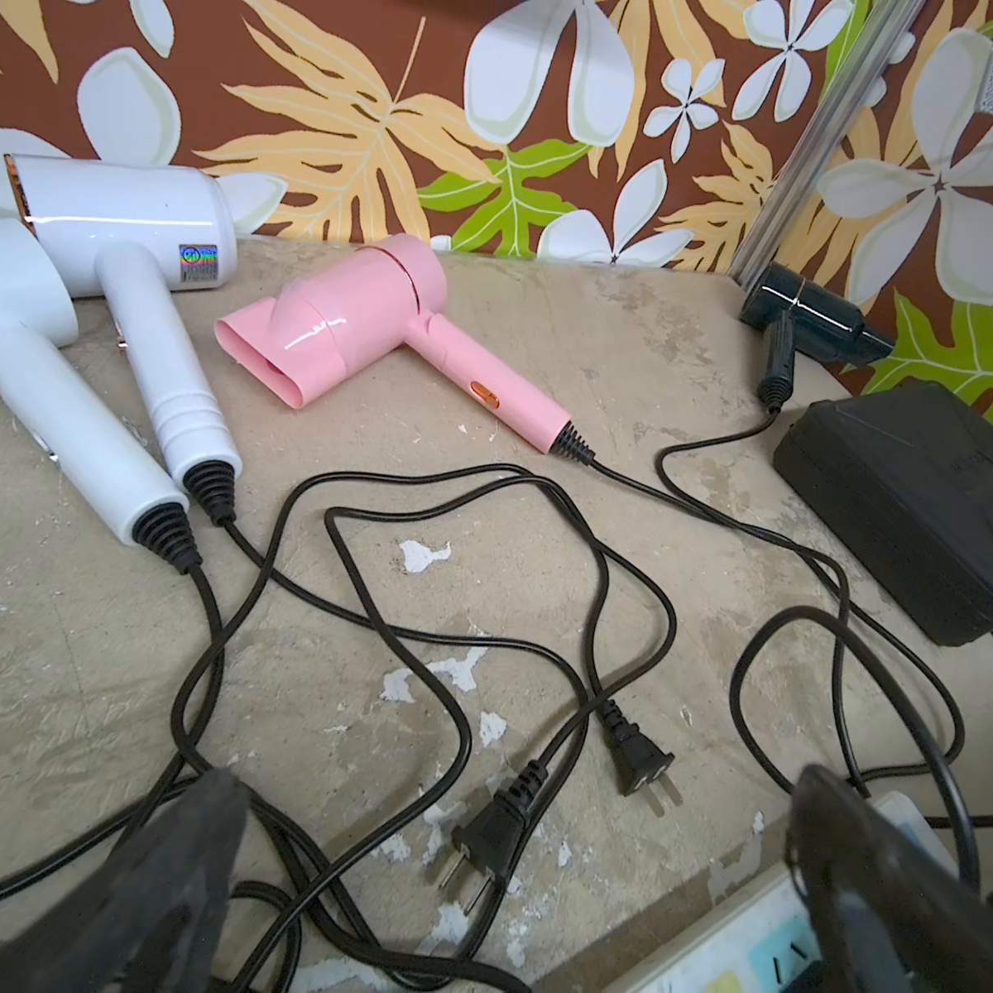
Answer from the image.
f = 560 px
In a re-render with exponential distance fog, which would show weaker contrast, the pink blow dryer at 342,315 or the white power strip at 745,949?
The pink blow dryer
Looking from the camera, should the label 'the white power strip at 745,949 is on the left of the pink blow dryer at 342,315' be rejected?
Yes
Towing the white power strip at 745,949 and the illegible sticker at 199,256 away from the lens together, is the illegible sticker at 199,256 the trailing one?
No
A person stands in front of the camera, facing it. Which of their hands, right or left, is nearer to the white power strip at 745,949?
Left
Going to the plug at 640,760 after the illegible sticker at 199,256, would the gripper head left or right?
Right
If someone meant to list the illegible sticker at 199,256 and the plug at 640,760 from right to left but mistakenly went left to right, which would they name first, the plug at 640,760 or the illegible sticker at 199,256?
The illegible sticker
